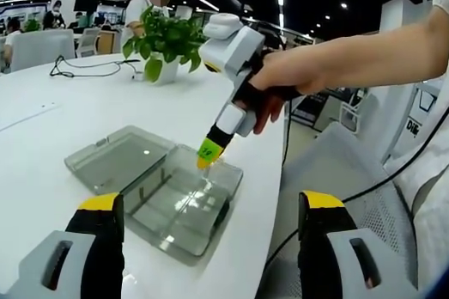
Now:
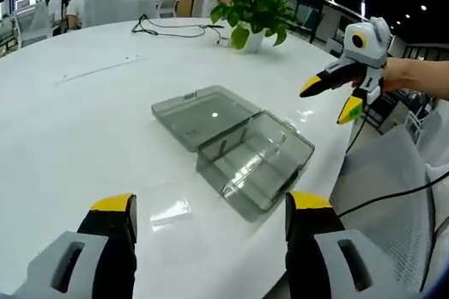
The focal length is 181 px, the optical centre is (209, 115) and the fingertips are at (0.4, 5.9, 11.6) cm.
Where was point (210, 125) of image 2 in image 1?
[125, 171]
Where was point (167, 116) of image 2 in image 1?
[81, 169]
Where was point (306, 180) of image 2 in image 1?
[243, 207]
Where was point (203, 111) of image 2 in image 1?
[118, 156]
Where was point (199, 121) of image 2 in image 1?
[114, 168]
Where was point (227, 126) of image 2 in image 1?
[143, 169]
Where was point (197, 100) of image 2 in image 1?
[109, 145]
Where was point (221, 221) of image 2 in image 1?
[160, 271]
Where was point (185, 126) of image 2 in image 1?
[100, 177]
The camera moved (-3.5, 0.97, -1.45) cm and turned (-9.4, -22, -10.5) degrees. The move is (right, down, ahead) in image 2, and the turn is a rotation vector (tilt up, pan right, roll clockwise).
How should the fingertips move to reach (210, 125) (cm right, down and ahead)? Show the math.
In image 1: (125, 171)
Lens distortion: too large to triangulate
Estimated depth ~ 28.6 cm
Right of the camera ~ 0.2 cm
Down from the camera ~ 1.4 cm
Offset = (right, down, depth) - fingertips = (0.2, 1.4, 28.6) - (0.4, 5.9, 11.6) = (-0.2, -4.5, 17.0) cm
Between the fingers? no
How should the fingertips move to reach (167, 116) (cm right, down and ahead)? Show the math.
In image 1: (81, 169)
Lens distortion: too large to triangulate
Estimated depth ~ 28.2 cm
Right of the camera = (x - centre x) * depth / focal length = (167 - 209) * 28.2 / 181 = -6.5 cm
Down from the camera = (y - centre y) * depth / focal length = (116 - 115) * 28.2 / 181 = 0.2 cm
Offset = (right, down, depth) - fingertips = (-6.5, 0.2, 28.2) - (0.4, 5.9, 11.6) = (-6.9, -5.7, 16.6) cm
Between the fingers? no
